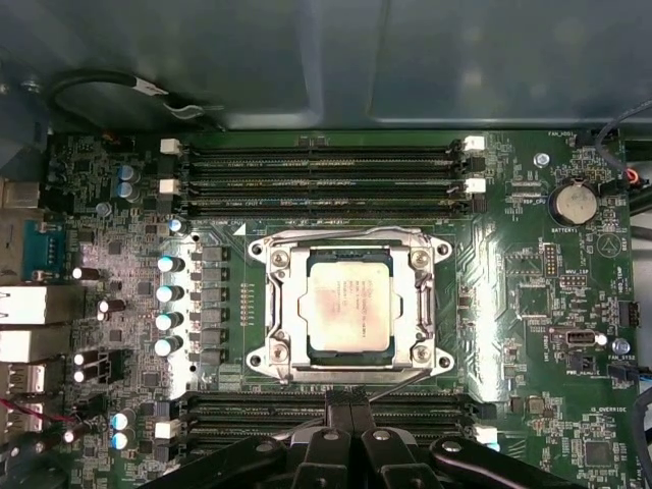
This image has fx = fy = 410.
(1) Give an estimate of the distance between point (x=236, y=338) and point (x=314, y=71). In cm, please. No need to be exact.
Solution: Around 13 cm, point to point.
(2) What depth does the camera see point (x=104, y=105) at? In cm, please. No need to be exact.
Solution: It's 18 cm away.
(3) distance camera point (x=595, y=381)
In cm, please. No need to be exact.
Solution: That's 20 cm.
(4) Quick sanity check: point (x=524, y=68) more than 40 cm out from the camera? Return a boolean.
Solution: False
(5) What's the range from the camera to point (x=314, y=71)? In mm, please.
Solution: Roughly 158 mm.
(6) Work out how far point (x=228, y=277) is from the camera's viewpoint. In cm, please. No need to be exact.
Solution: I'd estimate 21 cm.
